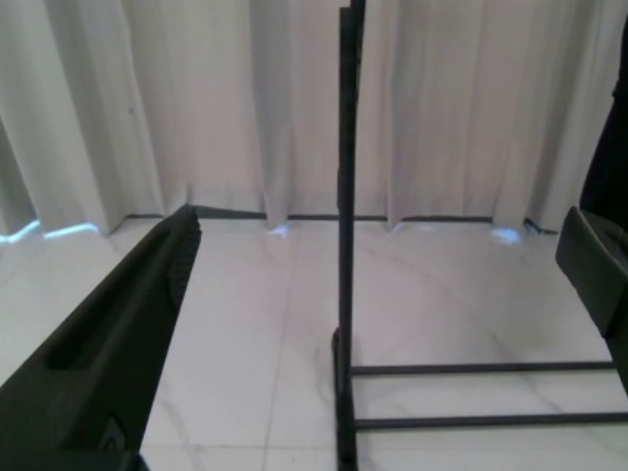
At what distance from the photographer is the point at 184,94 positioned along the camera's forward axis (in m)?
1.489

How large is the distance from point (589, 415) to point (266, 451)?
65.0 centimetres

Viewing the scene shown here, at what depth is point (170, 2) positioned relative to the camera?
135.7 cm

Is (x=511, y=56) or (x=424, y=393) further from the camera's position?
(x=511, y=56)

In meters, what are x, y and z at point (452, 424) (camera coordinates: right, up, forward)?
(0.275, -0.375, 0.924)

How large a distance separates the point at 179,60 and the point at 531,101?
1.069 metres

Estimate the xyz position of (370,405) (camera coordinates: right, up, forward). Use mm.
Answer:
(119, -355, 983)

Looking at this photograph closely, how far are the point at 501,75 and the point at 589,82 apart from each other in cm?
24.6

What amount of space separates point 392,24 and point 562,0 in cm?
47.6

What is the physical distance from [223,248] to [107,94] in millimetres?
584

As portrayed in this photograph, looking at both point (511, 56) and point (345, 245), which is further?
point (511, 56)

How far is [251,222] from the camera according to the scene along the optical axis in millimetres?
1592

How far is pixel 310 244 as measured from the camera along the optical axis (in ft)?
4.900

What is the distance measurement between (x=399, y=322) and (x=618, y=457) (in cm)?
53.8

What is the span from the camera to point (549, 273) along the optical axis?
54.55 inches

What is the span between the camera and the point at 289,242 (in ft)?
4.920

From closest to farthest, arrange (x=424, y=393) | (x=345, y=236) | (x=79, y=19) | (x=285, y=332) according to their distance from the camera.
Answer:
1. (x=345, y=236)
2. (x=424, y=393)
3. (x=285, y=332)
4. (x=79, y=19)

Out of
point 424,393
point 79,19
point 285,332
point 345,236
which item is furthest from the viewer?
point 79,19

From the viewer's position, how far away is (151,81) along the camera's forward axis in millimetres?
1467

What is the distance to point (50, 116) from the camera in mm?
1429

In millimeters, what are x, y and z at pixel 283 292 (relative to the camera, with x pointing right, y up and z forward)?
(-78, -156, 1300)

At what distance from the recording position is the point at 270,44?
1.403 m

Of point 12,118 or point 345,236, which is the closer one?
point 345,236
